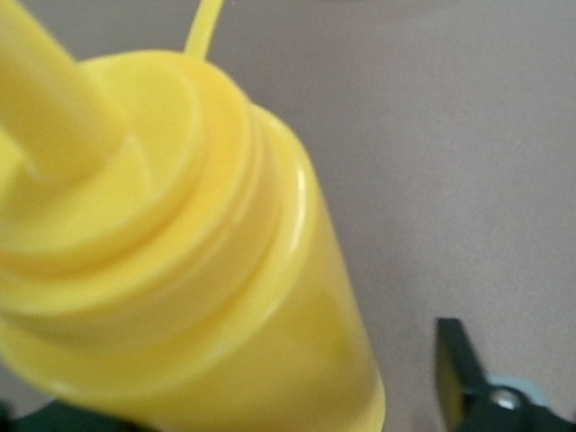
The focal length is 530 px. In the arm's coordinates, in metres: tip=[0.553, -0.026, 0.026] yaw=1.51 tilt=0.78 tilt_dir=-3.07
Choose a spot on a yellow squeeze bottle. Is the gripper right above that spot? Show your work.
Yellow squeeze bottle: at (140, 245)
Where the gripper would land: (316, 337)
Offset right in the picture ≈ 0.004 m
Offset up in the picture ≈ -0.028 m, ignoring height (the point only appears above the landing spot because of the viewpoint)
Picture right, in the arm's axes = (cos(yaw), sin(yaw)) = (cos(1.51), sin(1.51)) = (0.061, 0.998)
Picture up, in the arm's axes = (-sin(yaw), cos(yaw)) = (-0.998, 0.061)
Move = offset right × picture right + offset up × picture up = 0.004 × (0.061, 0.998) + (-0.028) × (-0.998, 0.061) = (0.028, 0.002) m
New position = tip + move = (0.553, -0.026) + (0.028, 0.002) = (0.581, -0.024) m
Distance to move = √(0.028² + 0.002²) = 0.028 m
Lined up (within 0.02 m)? 0.028 ≥ 0.02, so no
